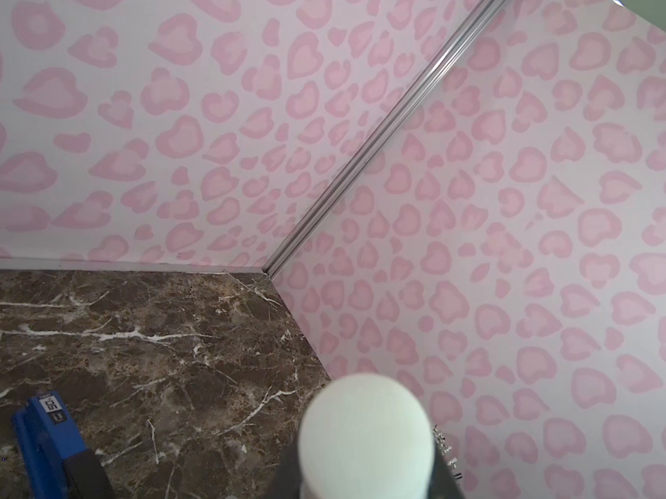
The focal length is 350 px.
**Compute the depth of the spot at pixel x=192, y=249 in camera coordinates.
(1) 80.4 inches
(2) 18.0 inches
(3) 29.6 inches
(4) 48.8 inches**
3

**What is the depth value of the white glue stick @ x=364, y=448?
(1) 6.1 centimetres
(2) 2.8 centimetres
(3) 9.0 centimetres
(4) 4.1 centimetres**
1

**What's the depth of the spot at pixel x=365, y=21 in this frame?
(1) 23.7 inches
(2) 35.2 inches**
1

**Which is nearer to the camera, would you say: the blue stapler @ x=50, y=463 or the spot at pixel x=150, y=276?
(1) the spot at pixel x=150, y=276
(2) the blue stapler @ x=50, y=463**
2

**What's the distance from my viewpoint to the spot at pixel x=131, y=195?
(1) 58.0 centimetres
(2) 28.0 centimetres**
1

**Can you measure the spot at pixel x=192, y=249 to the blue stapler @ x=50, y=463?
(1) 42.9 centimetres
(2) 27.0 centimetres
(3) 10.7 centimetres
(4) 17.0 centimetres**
1

